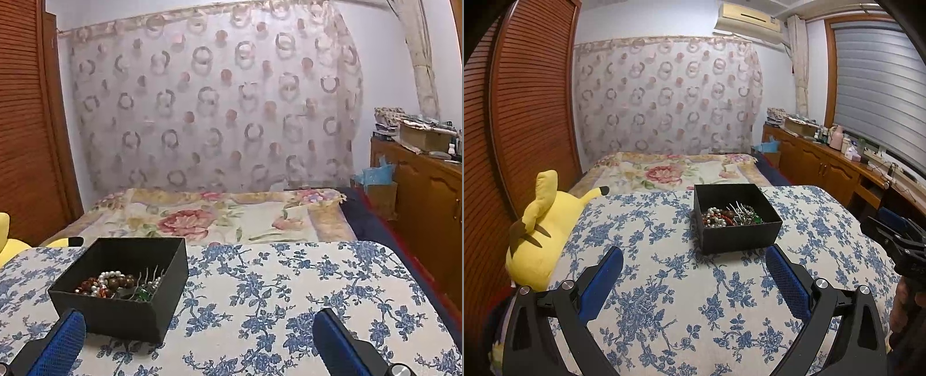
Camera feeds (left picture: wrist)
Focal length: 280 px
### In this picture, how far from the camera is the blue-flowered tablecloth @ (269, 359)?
22.1 cm

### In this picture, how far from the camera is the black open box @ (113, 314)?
23.5 cm

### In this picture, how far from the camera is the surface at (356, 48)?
191.2 cm

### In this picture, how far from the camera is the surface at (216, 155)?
220.5 cm

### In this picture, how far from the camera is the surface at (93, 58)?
198.0 cm

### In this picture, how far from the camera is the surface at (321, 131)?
209.5 cm

